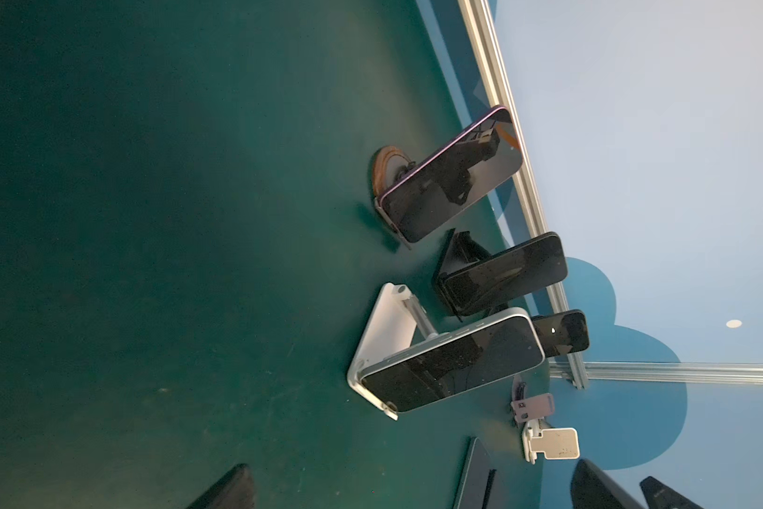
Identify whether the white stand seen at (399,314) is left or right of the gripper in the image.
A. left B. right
A
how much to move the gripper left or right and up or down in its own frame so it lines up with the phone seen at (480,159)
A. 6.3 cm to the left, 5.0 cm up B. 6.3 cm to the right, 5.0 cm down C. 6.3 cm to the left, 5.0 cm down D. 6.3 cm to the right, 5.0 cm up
D
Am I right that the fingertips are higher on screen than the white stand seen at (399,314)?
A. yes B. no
B
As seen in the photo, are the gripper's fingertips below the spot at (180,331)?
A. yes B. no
A
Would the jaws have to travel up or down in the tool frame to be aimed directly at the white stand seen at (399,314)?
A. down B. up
A
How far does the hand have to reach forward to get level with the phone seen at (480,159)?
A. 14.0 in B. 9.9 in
B
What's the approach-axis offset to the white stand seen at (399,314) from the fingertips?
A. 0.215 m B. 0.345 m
A
